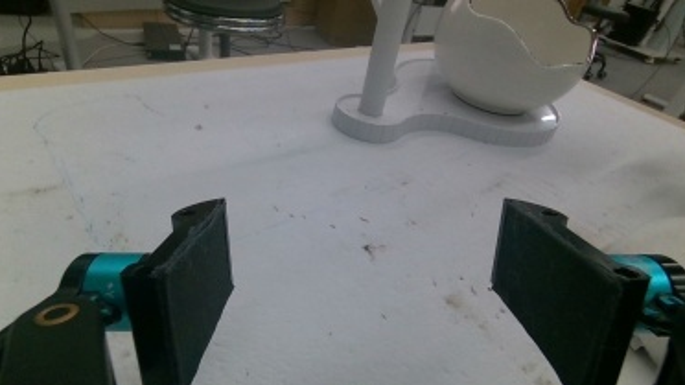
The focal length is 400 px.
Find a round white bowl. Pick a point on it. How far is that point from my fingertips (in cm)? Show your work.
Where the fingertips would meet: at (362, 247), depth ≈ 11.4 cm
Round white bowl: at (516, 50), depth ≈ 30.6 cm
Ahead = object depth − fingertip depth = 30.6 − 11.4 = 19.2 cm
Right of the fingertips ≈ 13.5 cm
Down from the fingertips ≈ -13.9 cm
Total distance = √(ahead² + right² + down²) = √(19.2² + 13.5² + (-13.9)²) = 27.3 cm
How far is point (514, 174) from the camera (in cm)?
31.0
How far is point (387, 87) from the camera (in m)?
0.31
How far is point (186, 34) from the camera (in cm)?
206.8
